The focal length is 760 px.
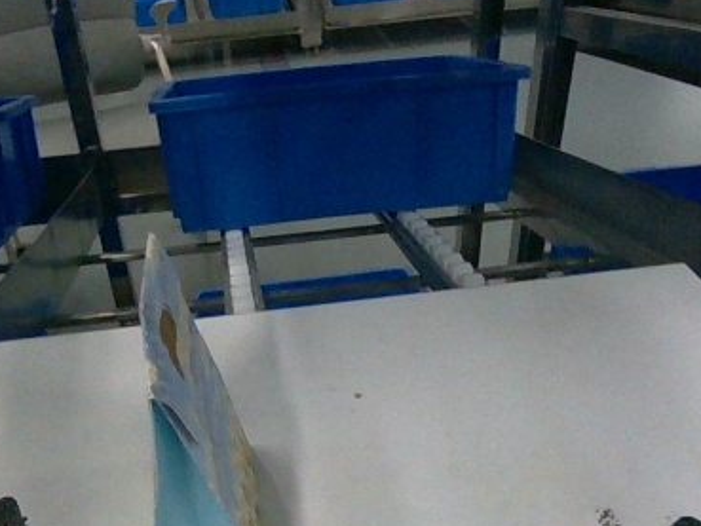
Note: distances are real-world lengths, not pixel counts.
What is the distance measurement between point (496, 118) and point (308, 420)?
0.635 meters

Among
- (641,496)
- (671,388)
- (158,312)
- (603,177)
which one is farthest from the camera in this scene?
(603,177)

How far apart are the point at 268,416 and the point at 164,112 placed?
0.557 m

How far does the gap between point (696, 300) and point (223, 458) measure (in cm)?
40.7

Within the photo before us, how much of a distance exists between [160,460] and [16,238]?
880 millimetres

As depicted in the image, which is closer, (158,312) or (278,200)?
(158,312)

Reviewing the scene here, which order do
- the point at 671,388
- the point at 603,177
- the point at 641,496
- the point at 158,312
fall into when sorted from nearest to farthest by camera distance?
1. the point at 158,312
2. the point at 641,496
3. the point at 671,388
4. the point at 603,177

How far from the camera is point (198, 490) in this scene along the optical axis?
296 mm

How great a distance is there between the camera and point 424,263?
88.4cm

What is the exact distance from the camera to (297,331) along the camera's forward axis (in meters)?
0.563

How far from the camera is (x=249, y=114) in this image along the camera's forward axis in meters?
0.951

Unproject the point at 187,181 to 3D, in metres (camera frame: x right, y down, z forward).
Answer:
(-0.206, -0.103, 0.969)

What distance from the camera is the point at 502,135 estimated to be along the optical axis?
3.340 feet

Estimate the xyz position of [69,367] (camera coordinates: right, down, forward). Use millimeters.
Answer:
(-202, 75, 530)

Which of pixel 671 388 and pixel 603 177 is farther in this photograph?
pixel 603 177

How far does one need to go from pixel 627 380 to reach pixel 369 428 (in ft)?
0.575

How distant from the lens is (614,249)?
90.9cm

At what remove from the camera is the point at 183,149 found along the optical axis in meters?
0.954

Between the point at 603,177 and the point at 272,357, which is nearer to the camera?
the point at 272,357

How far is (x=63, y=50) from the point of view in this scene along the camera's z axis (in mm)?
1123

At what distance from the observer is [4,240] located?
0.958 metres

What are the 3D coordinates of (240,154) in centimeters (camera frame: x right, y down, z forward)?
(-13.8, -13.4, 96.6)

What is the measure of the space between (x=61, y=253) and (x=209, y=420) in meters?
0.668
